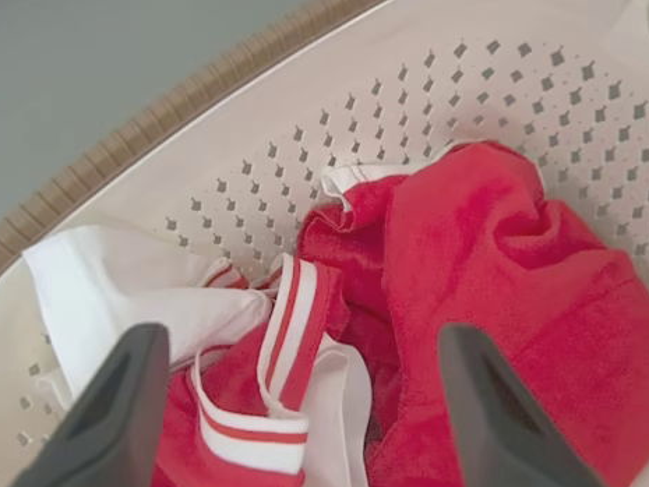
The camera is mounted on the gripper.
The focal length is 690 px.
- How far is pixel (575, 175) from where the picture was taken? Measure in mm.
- 308 millimeters
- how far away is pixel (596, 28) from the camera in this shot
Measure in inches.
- 9.9 inches
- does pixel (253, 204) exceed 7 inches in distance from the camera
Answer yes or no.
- yes
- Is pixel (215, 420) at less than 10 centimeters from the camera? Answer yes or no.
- no
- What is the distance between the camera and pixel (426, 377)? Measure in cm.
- 25.8 centimeters
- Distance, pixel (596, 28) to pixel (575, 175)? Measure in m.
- 0.076 meters
